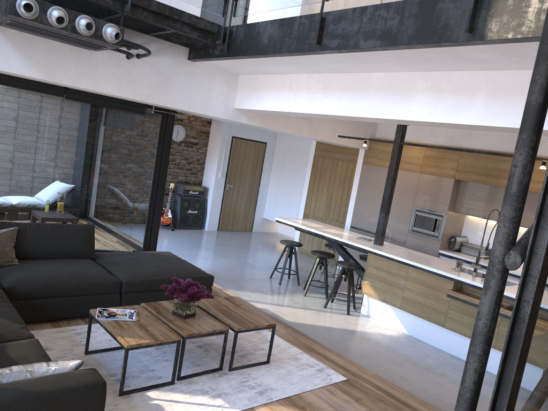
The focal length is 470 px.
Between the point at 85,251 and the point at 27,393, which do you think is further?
the point at 85,251

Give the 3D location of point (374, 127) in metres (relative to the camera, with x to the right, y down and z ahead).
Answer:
(1.80, -1.53, 8.51)

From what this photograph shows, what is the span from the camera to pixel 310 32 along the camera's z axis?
4301 mm

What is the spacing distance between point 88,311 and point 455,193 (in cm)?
560

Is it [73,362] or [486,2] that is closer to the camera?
[73,362]

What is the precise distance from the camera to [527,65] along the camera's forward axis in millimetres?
3536

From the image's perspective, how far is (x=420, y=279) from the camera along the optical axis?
566cm

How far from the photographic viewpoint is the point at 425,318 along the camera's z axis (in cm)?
560

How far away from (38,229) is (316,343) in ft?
9.55

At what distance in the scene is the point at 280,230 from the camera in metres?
11.7

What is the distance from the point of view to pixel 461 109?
405 cm

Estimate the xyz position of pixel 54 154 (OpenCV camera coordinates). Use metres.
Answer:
(-2.77, -0.74, 5.99)

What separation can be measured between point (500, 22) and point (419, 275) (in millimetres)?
3315

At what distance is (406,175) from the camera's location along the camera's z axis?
7.88m

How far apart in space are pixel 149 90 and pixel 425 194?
14.9ft

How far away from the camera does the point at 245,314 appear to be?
395 centimetres

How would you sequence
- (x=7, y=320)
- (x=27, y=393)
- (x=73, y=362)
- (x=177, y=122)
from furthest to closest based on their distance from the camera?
(x=177, y=122) > (x=7, y=320) > (x=73, y=362) > (x=27, y=393)

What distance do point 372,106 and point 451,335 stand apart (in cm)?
277

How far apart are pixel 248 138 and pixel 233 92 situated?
4215 mm

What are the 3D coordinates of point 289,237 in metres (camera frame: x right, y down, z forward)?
(0.37, 0.59, 11.38)

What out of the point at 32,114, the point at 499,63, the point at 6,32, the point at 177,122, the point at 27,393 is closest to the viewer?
the point at 27,393

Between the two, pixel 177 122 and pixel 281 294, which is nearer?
pixel 281 294

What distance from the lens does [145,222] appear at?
21.7 ft
